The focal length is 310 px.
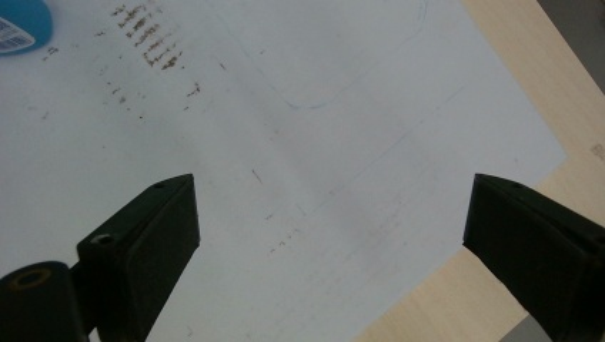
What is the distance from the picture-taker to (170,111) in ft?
0.930

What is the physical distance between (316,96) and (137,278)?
25.3cm

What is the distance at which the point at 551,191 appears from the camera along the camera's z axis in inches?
12.73

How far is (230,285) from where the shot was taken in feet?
0.942

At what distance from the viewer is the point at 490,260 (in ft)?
0.286

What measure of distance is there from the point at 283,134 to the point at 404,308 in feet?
0.689

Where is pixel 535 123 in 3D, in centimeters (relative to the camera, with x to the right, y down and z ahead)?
(24.0, -4.9, 31.6)

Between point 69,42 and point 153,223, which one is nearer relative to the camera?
point 153,223

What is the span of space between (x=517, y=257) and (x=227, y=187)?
244 mm

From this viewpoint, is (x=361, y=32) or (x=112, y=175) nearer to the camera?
(x=112, y=175)

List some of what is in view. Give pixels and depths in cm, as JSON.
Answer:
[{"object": "bottle", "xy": [22, 24], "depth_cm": 24.2}]

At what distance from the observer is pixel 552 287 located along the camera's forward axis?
0.067 meters

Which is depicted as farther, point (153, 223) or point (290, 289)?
point (290, 289)

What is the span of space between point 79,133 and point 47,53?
7.6 centimetres

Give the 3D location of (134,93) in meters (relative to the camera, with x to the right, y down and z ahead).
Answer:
(-0.152, -0.071, 0.281)

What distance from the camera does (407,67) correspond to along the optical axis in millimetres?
304

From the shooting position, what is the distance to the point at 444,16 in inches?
12.15

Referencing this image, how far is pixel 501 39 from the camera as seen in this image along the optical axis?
322 mm
